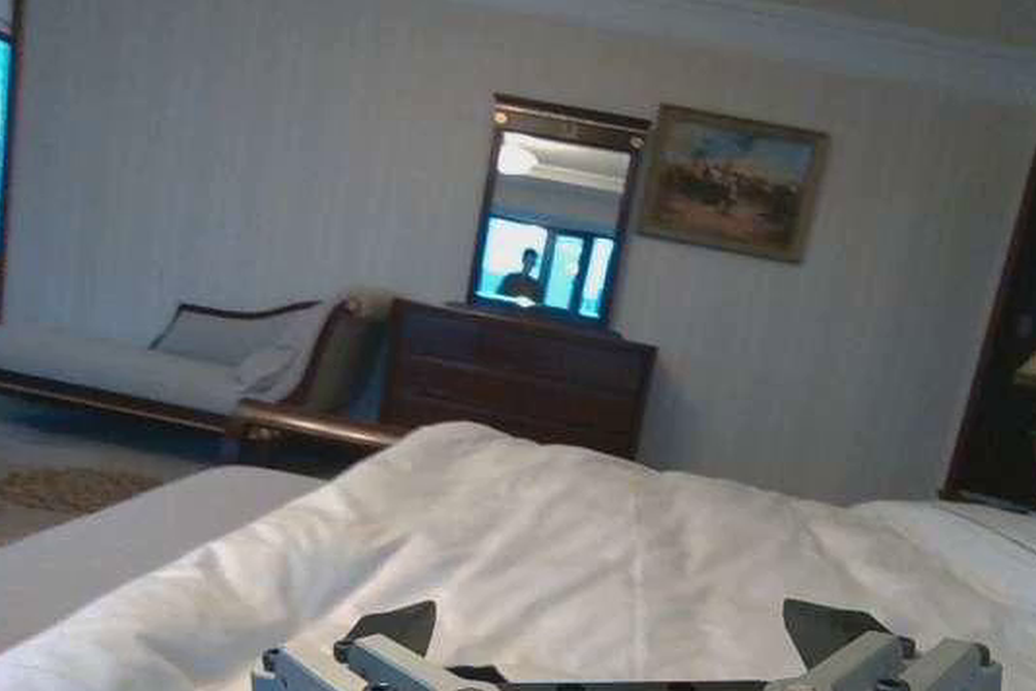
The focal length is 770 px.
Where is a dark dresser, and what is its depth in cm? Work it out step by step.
Location: (542, 381)
Edges: (389, 360), (644, 395)
Span in the image = sqrt((644 - 389)^2 + (395 - 360)^2) = 257 px
True span ≈ 112.4 cm
Distance from the camera = focal length * true span / span in the image = 770 * 112.4 / 257 = 336.8 cm
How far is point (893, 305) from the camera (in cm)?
366.9
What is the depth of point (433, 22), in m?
3.585
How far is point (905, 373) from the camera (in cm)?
370.9
